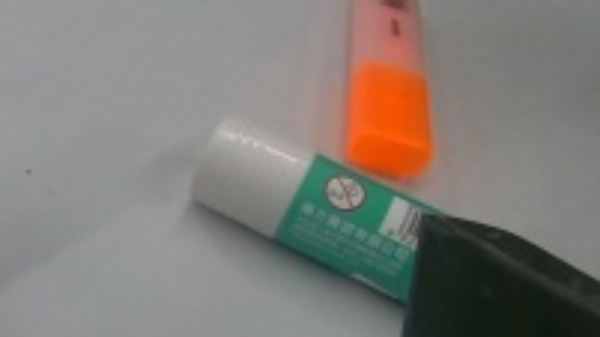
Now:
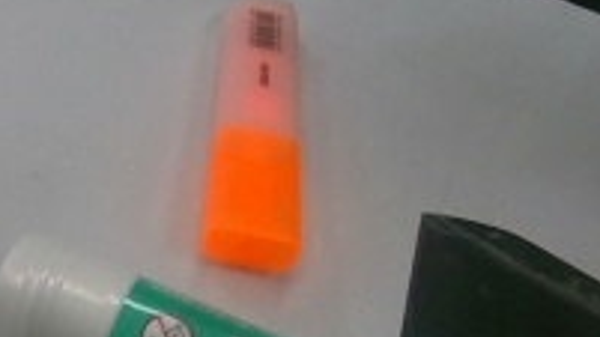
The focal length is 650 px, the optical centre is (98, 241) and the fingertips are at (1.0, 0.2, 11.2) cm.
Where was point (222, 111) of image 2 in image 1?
[360, 53]
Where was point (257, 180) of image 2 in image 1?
[394, 103]
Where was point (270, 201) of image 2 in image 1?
[405, 119]
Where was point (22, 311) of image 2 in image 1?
[231, 165]
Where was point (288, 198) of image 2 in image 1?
[420, 117]
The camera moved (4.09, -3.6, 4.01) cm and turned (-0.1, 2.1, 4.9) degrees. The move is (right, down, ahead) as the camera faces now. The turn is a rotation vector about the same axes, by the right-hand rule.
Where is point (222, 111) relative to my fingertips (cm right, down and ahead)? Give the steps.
In image 1: (360, 53)
Lens distortion: small
Corrected for the turn = (360, 53) rotated by (0.1, -2.1, -4.9) degrees = (316, 34)
Disparity in x = 316 - 222 = 94 px
Pixels from centre = 316 - 98 = 218 px
Depth = (focal length * move right - pixels from centre * move ahead) / disparity = (650 * 4.09 - 218 * 4.01) / 94 = (2658.5 - 874.18) / 94 = 1784.32 / 94 = 19.0 cm
Right of the camera = (x - centre x) * depth / focal length = (222 - 98) * 19.0 / 650 = 3.6 cm
Down from the camera = (y - centre y) * depth / focal length = (111 - 241) * 19.0 / 650 = -3.8 cm
Offset = (right, down, depth) - fingertips = (3.6, -3.8, 19.0) - (1.0, 0.2, 11.2) = (2.6, -4.0, 7.8) cm
Between the fingers? no
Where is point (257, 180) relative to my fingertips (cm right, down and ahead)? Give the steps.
In image 1: (394, 103)
Lens distortion: small
Corrected for the turn = (394, 103) rotated by (0.1, -2.1, -4.9) degrees = (353, 81)
Disparity in y = 81 - 180 = -99 px
Pixels from centre = 81 - 241 = -160 px
Depth = (focal length * move down - pixels from centre * move ahead) / disparity = (650 * (-3.6) - (-160) * 4.01) / (-99) = (-2340 - (-641.6)) / (-99) = -1698.4 / (-99) = 17.2 cm
Right of the camera = (x - centre x) * depth / focal length = (257 - 98) * 17.2 / 650 = 4.2 cm
Down from the camera = (y - centre y) * depth / focal length = (180 - 241) * 17.2 / 650 = -1.6 cm
Offset = (right, down, depth) - fingertips = (4.2, -1.6, 17.2) - (1.0, 0.2, 11.2) = (3.2, -1.8, 6.0) cm
Between the fingers? no
